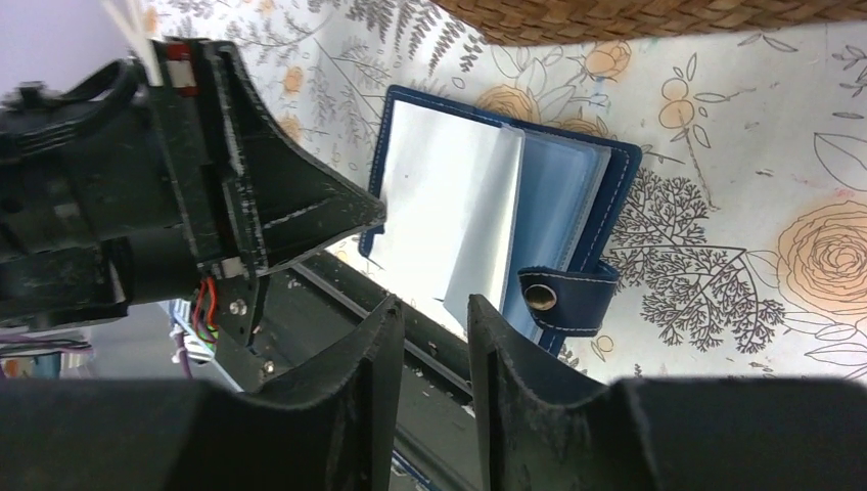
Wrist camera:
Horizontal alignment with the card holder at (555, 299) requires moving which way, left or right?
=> My answer: right.
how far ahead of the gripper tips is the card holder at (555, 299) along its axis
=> The card holder at (555, 299) is 1.2 cm ahead.
